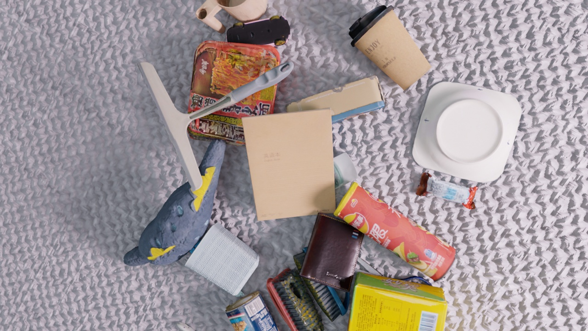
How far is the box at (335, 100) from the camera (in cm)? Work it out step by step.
Edges: (287, 112), (379, 83)
Real span parallel to the image plane: about 17.2 cm
Span in the image = sqrt((379 - 287)^2 + (112 - 83)^2) = 96 px
Focal length: about 420 px
Distance from the camera = focal length * real span / span in the image = 420 * 17.2 / 96 = 75.2 cm
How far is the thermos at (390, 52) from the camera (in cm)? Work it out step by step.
Edges: (364, 14), (411, 85)
Real span parallel to the image plane: about 14.6 cm
Span in the image = sqrt((411 - 364)^2 + (85 - 14)^2) = 85 px
Distance from the camera = focal length * real span / span in the image = 420 * 14.6 / 85 = 72.1 cm
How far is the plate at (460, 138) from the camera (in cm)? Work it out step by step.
Edges: (420, 118), (513, 144)
Real span parallel to the image plane: about 16.9 cm
Span in the image = sqrt((513 - 420)^2 + (144 - 118)^2) = 97 px
Distance from the camera = focal length * real span / span in the image = 420 * 16.9 / 97 = 73.2 cm
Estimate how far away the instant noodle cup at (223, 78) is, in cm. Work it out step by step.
Edges: (234, 43), (234, 144)
Real span parallel to the image plane: about 18.9 cm
Span in the image = 144 - 43 = 101 px
Distance from the camera = focal length * real span / span in the image = 420 * 18.9 / 101 = 78.6 cm
